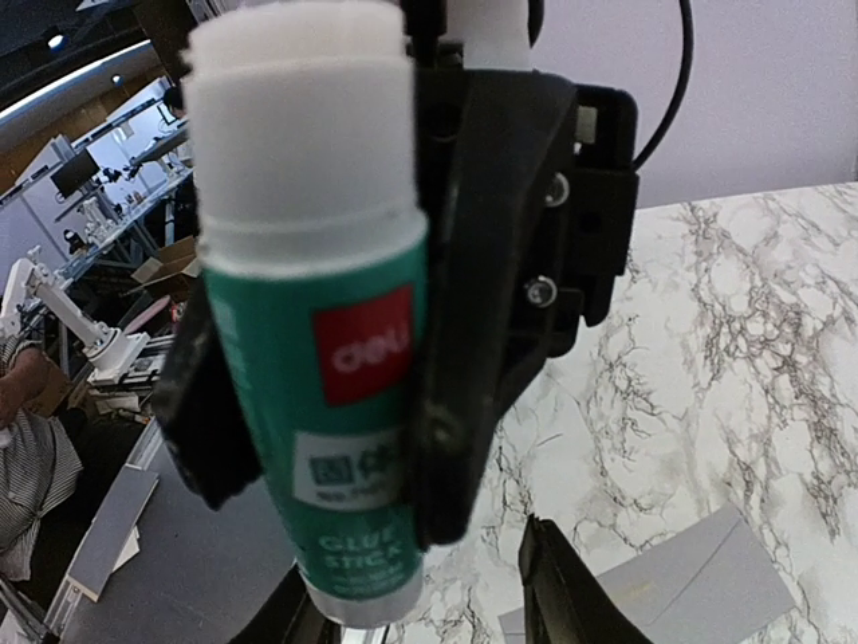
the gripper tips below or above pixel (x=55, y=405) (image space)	below
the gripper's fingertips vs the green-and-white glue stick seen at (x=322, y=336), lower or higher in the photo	lower
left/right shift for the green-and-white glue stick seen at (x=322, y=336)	0.8cm left
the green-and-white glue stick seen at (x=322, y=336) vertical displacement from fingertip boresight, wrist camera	7.2cm up
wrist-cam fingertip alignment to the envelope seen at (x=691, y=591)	21.2cm right / 22.2cm down
